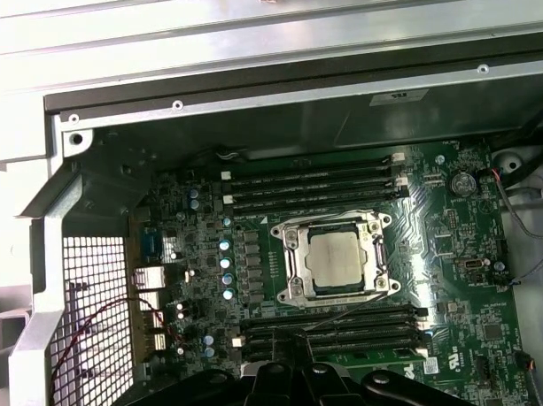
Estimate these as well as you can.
Question: How far is pixel column 259, row 386 away from pixel column 536, row 248? Use m. A rough figure will do.
Answer: Around 0.31 metres.

Question: What is the Euclidean distance between pixel column 468, row 159 and pixel column 416, row 125? Use m. A rough figure will do.
Answer: Around 0.08 metres.

Question: Need depth of pixel column 536, row 248 from the camera. Use m. A rough figure will do.
Answer: Around 0.30 metres.

Question: How much distance lies between pixel column 61, row 257 and pixel column 198, row 94, point to point? Use m. A rough figure will do.
Answer: Around 0.11 metres.

Question: camera to pixel column 259, row 386 longer than camera to pixel column 198, row 94?
Answer: Nope.

Question: Looking at this photo, would you say pixel column 416, row 125 is nearer to the camera than pixel column 34, row 157?
Answer: Nope.

Question: Does pixel column 468, row 159 sit beyond the 0.5 metres mark from the camera?
Answer: Nope.

